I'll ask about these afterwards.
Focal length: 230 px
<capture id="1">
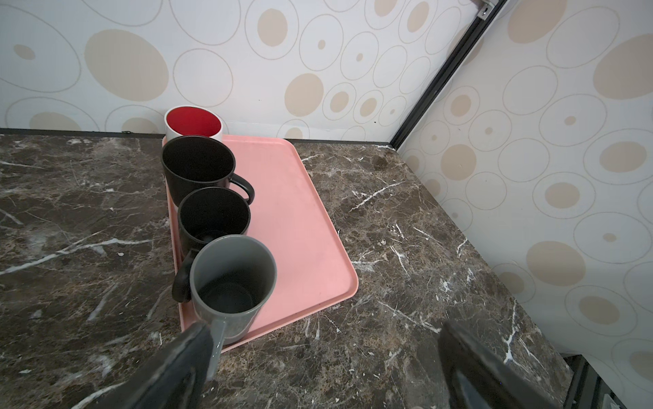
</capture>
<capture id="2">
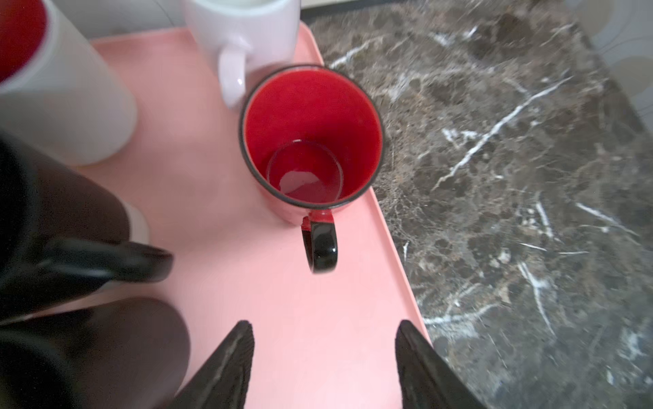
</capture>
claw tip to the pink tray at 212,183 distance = 16.2 cm
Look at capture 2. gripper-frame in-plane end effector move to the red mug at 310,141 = left by 1.0 cm, up by 4.0 cm
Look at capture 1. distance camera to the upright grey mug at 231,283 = 32.1 cm
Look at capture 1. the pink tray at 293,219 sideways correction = left by 5.3 cm
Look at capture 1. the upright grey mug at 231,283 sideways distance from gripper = left by 12.6 cm
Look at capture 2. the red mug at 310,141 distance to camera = 21.5 cm
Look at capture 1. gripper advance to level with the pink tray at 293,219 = 32.0 cm
